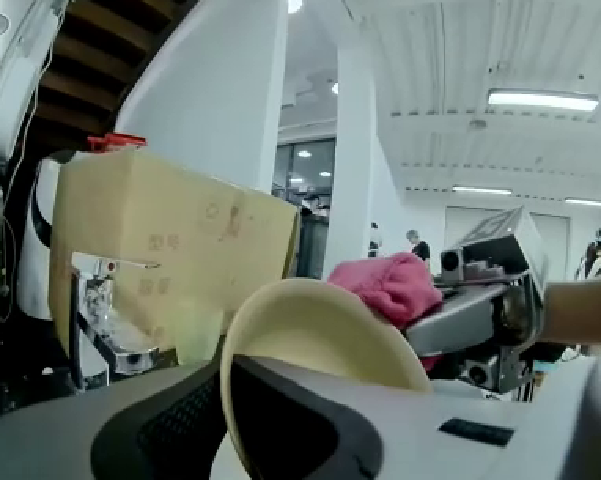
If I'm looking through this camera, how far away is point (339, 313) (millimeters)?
149
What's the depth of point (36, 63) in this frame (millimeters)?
271
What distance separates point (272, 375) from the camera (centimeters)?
8.7
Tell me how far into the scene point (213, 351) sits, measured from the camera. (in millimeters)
335
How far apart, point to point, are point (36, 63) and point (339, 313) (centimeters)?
83.8
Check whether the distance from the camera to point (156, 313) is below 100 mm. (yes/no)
no
